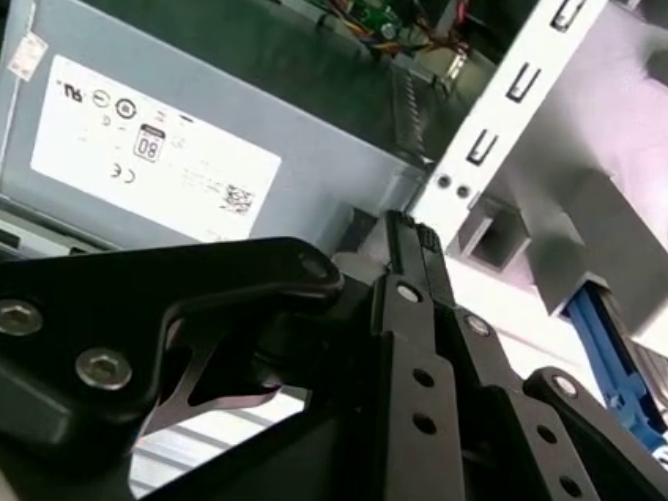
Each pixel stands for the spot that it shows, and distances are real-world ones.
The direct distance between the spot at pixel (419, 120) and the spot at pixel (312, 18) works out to 111 mm.
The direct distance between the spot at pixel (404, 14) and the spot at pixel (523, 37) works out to 70 mm.
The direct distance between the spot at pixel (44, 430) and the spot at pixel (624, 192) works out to 369 mm.
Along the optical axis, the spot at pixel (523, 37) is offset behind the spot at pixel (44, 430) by 105 mm.
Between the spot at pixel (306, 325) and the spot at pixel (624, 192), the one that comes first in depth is the spot at pixel (306, 325).
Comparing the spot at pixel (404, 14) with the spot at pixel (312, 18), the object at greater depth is the spot at pixel (312, 18).
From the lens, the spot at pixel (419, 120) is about 259 mm away.
